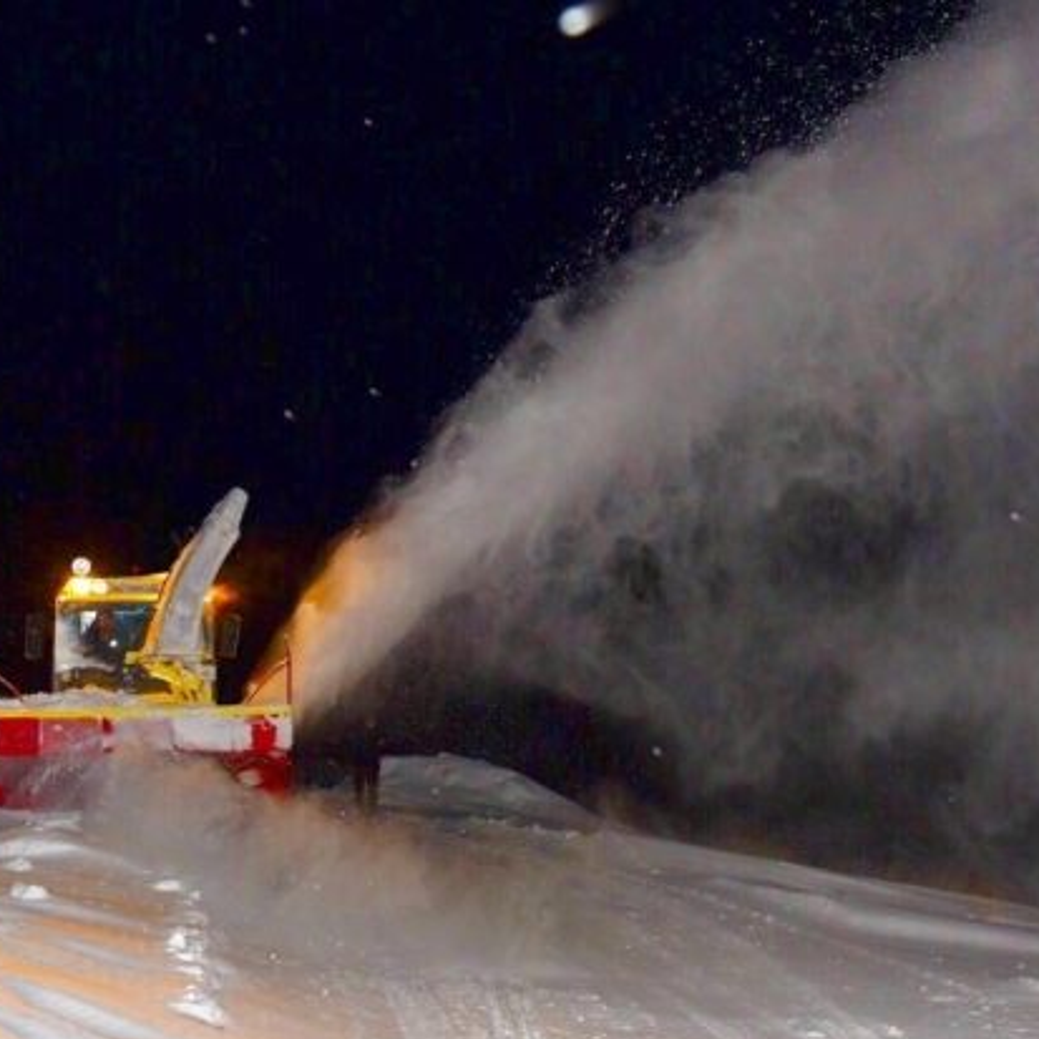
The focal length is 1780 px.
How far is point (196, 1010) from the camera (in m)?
7.645
